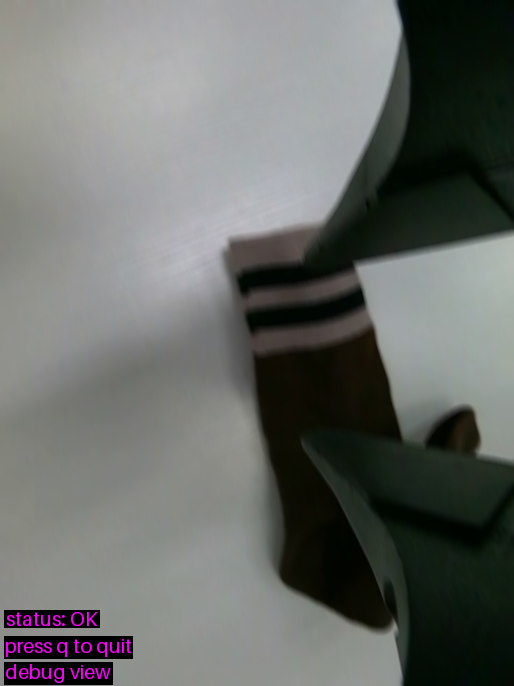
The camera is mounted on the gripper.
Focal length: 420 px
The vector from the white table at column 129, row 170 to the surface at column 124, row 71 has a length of 48 millimeters.
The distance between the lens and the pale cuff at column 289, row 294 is 213 millimeters.
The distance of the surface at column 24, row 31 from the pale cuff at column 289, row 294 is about 170 millimeters.
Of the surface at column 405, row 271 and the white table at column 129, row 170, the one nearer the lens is the white table at column 129, row 170.
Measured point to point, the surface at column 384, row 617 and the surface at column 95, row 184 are 259 millimeters apart.
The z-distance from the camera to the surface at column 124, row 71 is 197 millimeters.
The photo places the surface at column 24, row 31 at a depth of 187 millimeters.
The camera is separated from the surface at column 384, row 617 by 214 millimeters.
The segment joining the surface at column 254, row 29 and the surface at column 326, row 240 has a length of 162 millimeters.
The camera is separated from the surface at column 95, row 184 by 194 millimeters.
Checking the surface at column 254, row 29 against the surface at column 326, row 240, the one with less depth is the surface at column 326, row 240.
